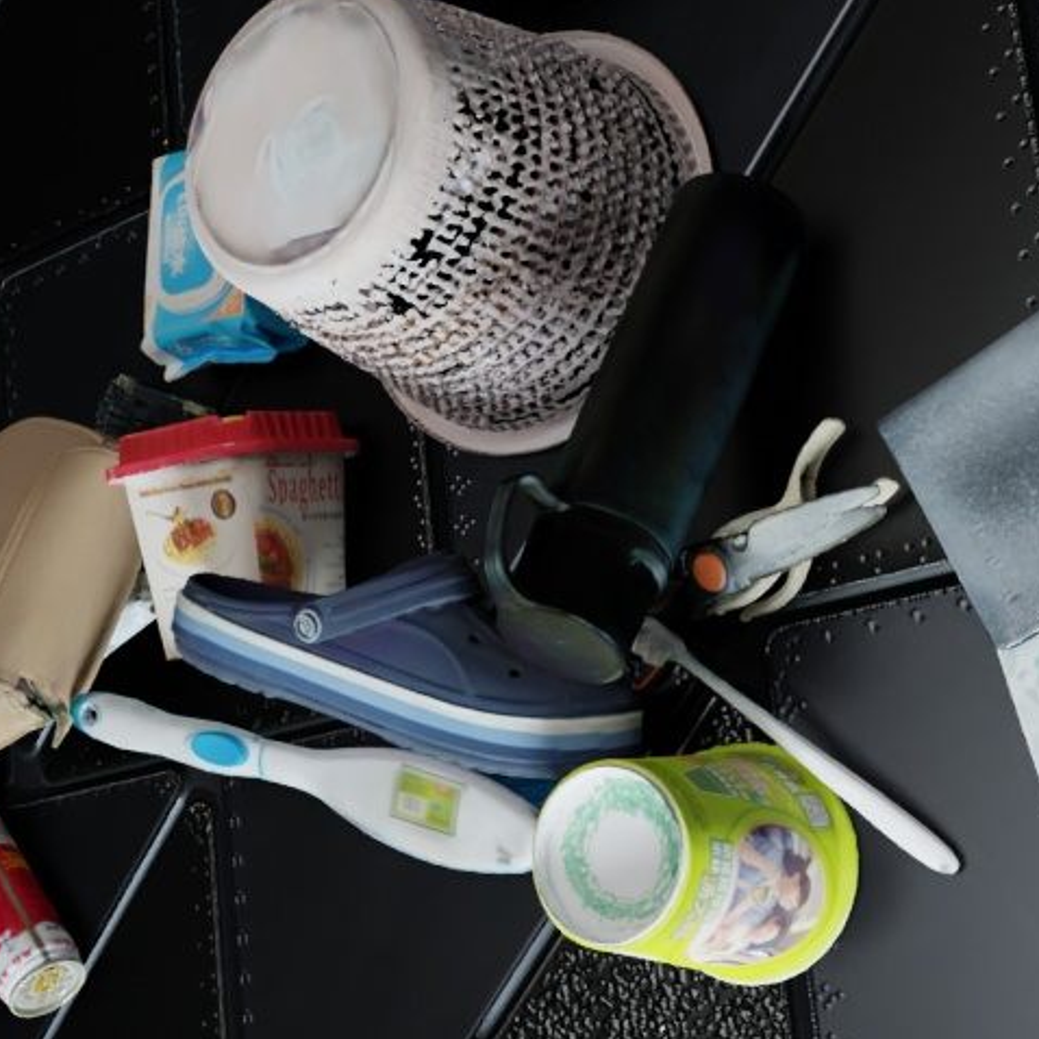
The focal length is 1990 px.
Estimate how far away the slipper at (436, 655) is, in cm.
96.6
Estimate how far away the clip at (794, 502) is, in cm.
91.5
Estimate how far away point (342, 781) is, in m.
0.994
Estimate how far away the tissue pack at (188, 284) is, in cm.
115.1
